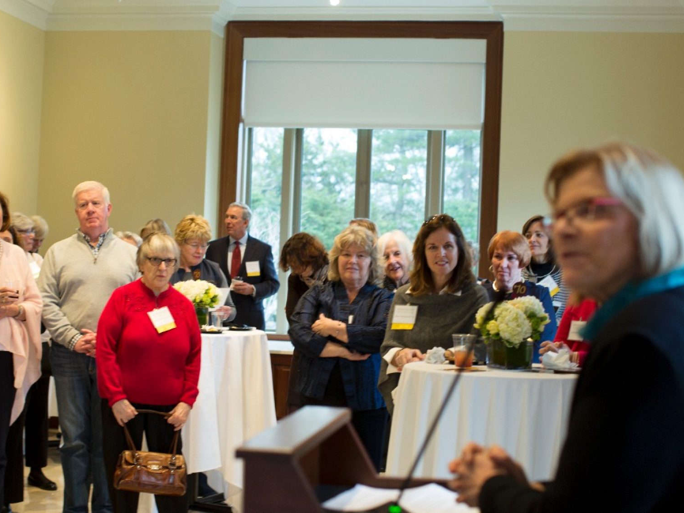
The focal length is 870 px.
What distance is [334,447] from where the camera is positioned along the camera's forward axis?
1.59 m

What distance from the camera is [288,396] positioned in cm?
523

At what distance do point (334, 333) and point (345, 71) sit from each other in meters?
4.37

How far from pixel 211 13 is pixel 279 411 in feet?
11.8

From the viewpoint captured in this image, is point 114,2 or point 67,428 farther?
point 114,2

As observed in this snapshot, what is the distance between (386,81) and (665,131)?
2463 millimetres

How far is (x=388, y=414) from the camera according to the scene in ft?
14.4

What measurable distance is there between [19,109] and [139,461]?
5.12 meters

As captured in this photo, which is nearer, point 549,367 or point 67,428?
point 549,367

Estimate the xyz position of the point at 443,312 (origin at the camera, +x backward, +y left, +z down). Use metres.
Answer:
(-3.87, -0.45, 0.25)

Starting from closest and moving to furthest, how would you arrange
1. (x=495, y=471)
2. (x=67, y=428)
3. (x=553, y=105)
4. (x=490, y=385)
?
(x=495, y=471)
(x=490, y=385)
(x=67, y=428)
(x=553, y=105)

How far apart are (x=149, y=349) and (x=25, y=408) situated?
1536 millimetres

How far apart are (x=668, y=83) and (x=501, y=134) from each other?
1.45 m

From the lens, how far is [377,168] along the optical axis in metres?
8.34

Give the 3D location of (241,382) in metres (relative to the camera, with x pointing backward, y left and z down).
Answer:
(-4.65, 0.54, 0.67)

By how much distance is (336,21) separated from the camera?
7922 millimetres

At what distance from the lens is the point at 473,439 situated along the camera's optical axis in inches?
132

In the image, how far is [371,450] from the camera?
13.5 feet

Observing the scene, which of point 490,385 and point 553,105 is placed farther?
point 553,105

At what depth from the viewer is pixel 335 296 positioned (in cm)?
438

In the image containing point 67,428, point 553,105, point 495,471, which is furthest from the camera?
point 553,105

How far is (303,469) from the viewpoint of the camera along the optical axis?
151 centimetres

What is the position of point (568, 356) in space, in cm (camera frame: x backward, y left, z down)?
(-352, -91, 40)
